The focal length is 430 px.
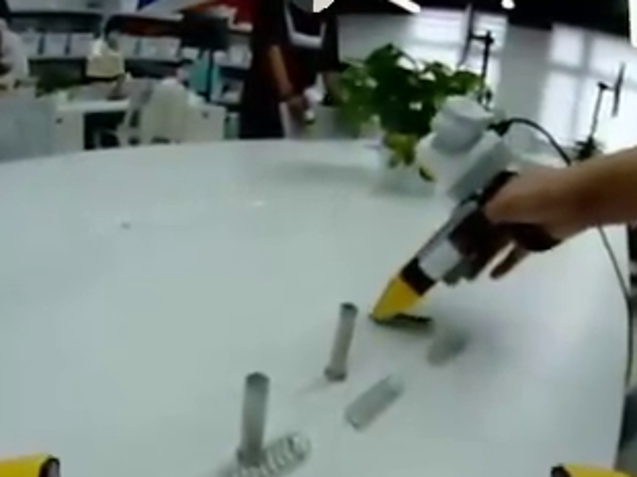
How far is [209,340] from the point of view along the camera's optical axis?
1.070 ft

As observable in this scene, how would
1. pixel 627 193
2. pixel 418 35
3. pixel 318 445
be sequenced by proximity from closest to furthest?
pixel 318 445, pixel 627 193, pixel 418 35

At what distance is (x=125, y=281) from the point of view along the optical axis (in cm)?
39.8

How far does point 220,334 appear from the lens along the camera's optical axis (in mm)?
338

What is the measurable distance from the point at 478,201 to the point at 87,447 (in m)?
0.32

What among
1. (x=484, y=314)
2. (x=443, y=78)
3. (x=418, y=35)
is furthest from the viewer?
(x=418, y=35)

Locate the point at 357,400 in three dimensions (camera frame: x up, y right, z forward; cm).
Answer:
(-11.0, 2.7, 28.1)

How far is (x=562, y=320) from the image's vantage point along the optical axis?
0.44 meters

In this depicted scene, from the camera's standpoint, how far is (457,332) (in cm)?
38.9

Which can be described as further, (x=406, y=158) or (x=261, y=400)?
(x=406, y=158)

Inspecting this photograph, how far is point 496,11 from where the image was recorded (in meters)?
4.19

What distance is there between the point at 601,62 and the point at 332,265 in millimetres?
4745

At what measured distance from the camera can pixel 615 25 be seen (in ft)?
11.16

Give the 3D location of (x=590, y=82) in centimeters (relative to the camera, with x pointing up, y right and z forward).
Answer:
(170.8, 289.4, 375.8)

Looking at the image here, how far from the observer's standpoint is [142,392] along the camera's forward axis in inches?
10.05

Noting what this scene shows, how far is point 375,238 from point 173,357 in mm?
388

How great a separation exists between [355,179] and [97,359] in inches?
32.19

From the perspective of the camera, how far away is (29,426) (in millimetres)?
201

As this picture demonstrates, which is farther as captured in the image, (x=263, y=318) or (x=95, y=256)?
(x=95, y=256)

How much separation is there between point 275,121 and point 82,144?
1624mm

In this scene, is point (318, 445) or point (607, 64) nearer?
point (318, 445)

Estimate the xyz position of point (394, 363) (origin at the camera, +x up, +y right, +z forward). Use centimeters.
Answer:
(-9.8, 6.0, 32.9)

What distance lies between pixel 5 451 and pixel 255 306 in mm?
252
